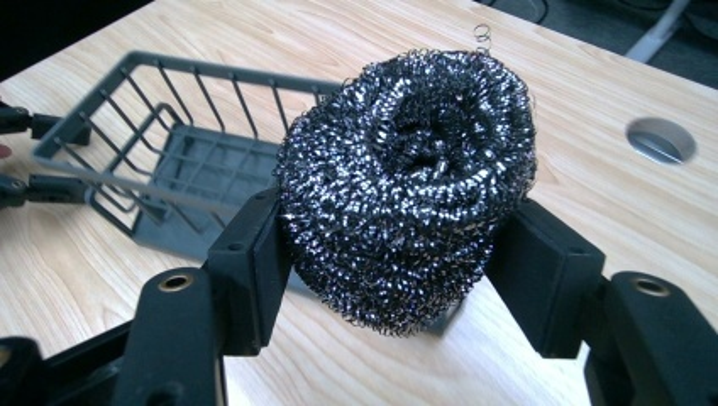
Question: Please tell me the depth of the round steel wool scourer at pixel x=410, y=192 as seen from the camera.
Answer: 0.070 metres

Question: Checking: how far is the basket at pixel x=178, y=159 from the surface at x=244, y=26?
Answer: 0.224 metres

